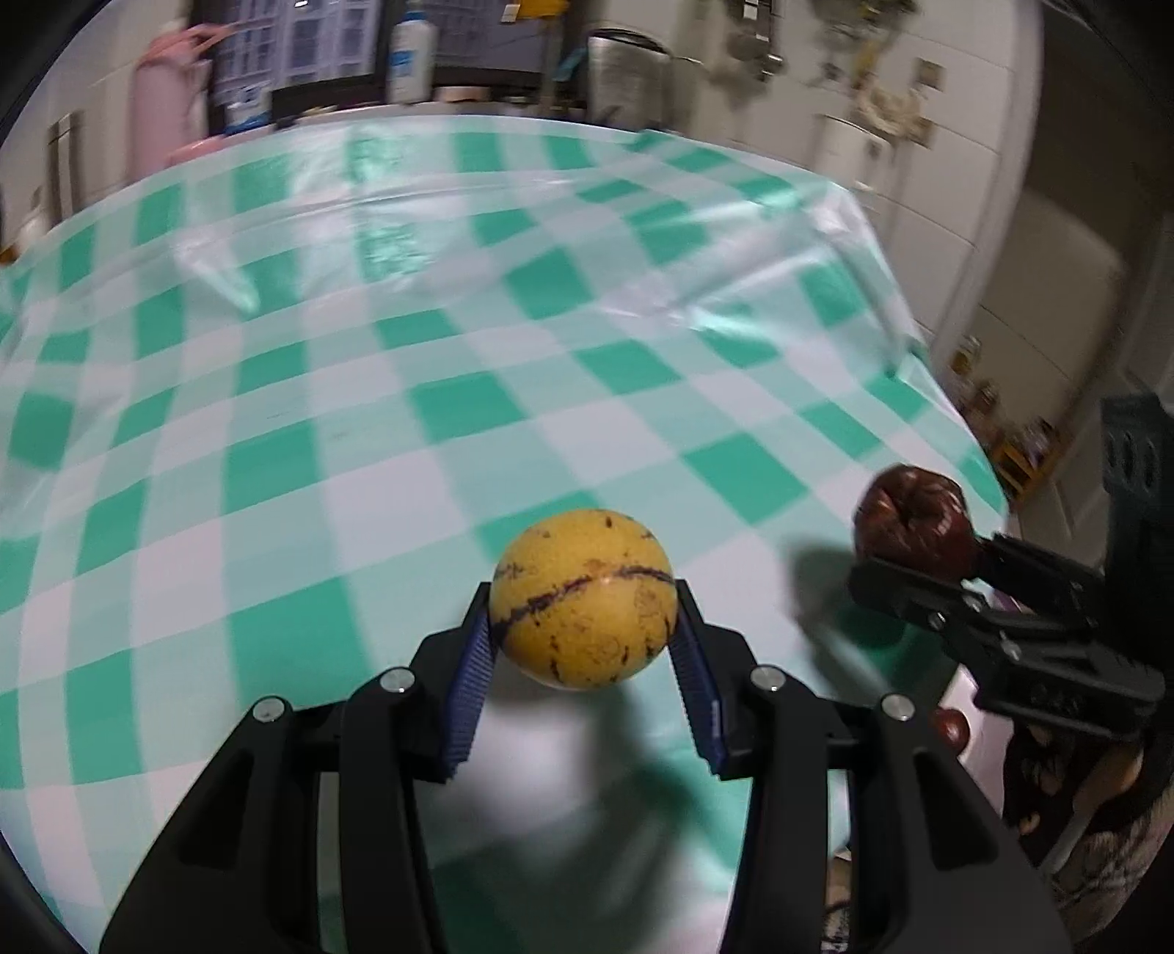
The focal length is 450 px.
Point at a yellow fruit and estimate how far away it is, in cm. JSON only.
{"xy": [585, 591], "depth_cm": 9.1}
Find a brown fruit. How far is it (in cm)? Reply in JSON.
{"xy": [910, 521], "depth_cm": 13.3}
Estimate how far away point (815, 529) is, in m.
0.208
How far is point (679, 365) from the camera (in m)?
0.305
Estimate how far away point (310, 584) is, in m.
0.151
